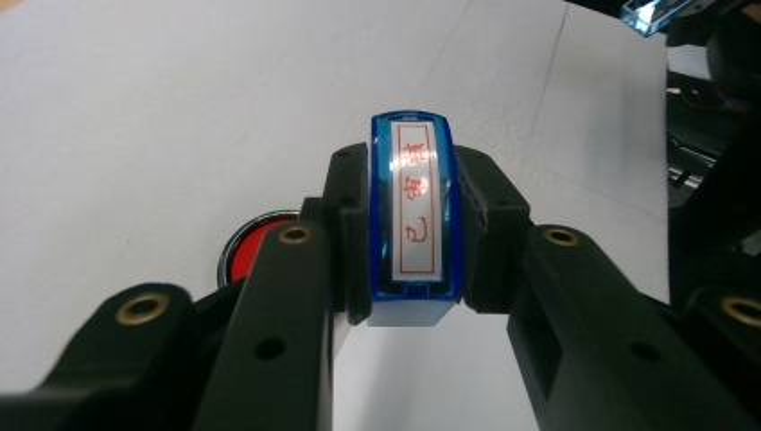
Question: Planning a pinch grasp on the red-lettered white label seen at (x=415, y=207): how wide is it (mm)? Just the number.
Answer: 11

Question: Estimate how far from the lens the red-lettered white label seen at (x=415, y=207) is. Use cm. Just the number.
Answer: 9.4

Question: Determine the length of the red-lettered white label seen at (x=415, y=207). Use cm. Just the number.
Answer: 3.9

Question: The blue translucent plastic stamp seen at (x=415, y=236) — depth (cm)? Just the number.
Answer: 9.3

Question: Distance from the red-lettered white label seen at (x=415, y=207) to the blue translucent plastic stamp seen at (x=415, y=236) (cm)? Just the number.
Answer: 0.7

